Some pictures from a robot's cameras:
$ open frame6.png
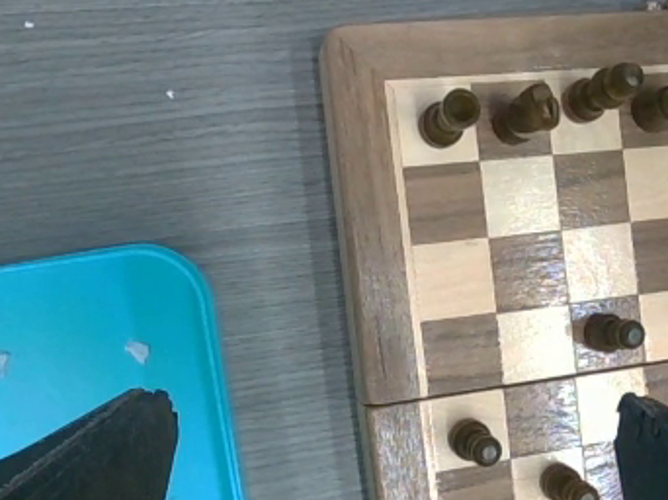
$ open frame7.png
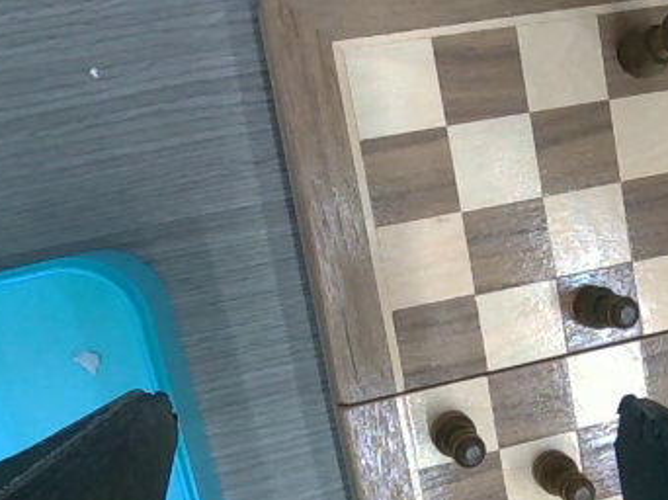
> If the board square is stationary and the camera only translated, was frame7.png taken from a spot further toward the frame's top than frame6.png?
no
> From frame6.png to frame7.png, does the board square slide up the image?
yes
